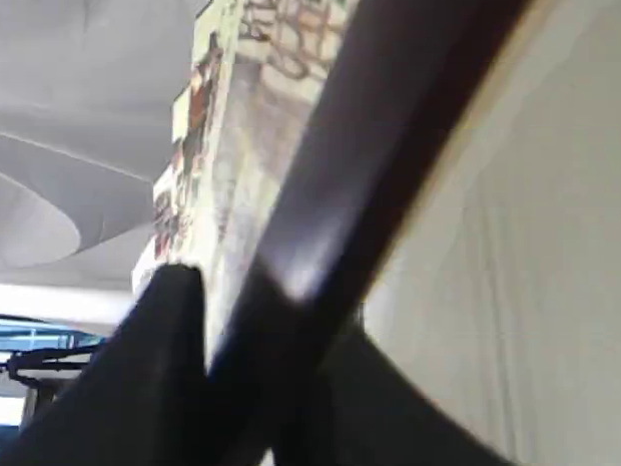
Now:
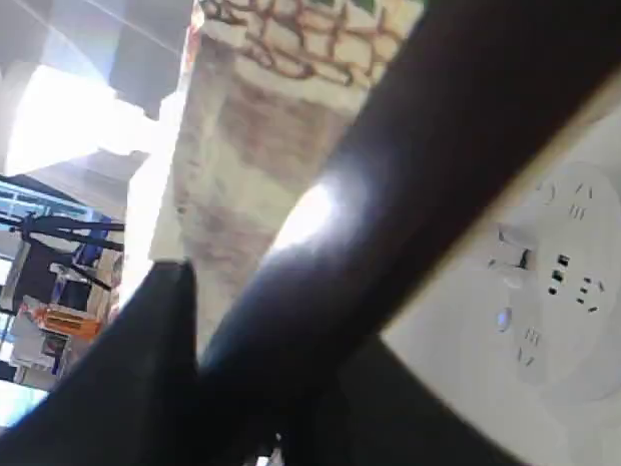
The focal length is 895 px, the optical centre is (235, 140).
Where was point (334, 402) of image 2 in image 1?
on the gripper
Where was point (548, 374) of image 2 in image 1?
hidden
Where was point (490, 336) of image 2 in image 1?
hidden
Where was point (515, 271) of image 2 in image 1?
hidden
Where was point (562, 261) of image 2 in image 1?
hidden
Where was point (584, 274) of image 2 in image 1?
hidden
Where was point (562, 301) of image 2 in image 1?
hidden
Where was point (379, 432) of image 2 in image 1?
on the gripper
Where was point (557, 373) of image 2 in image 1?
hidden
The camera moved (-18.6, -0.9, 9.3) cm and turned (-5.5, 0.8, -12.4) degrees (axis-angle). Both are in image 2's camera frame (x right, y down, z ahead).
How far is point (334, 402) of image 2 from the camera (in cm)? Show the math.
Match in image 1: it moves with the camera, so can't triangulate
Depth by eye ~ 8.3 cm
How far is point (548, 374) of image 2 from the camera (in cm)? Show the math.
Match in image 1: hidden, so can't triangulate
Depth by eye ~ 53.3 cm
